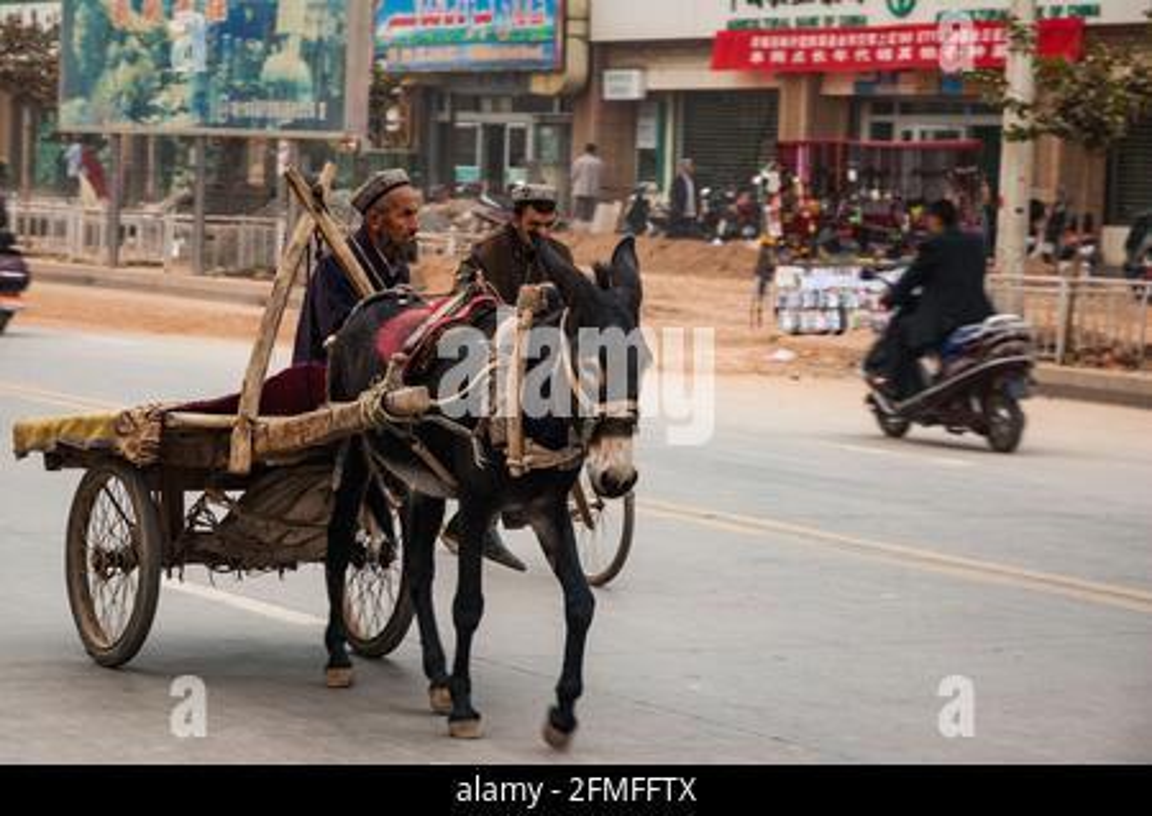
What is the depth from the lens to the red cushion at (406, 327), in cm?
880.5
